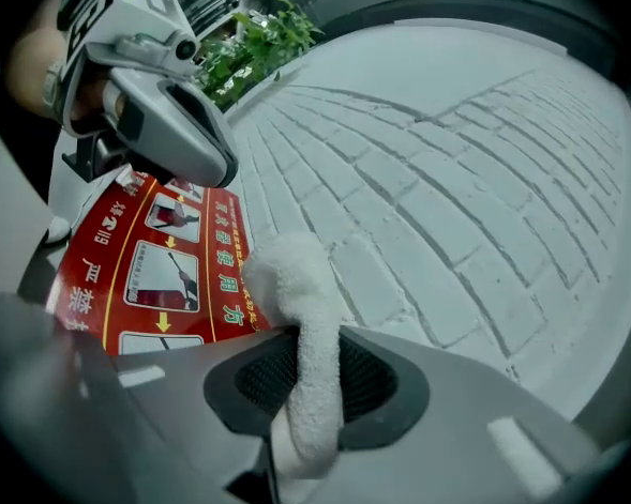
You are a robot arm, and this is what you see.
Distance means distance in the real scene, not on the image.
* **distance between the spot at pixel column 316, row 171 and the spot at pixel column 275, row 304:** 28.7 cm
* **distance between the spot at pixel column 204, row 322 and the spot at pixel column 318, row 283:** 10.4 cm
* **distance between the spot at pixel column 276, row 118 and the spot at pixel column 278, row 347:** 78.1 cm
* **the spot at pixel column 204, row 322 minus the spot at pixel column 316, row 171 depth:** -19.3 cm
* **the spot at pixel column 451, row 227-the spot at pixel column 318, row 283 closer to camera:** the spot at pixel column 318, row 283
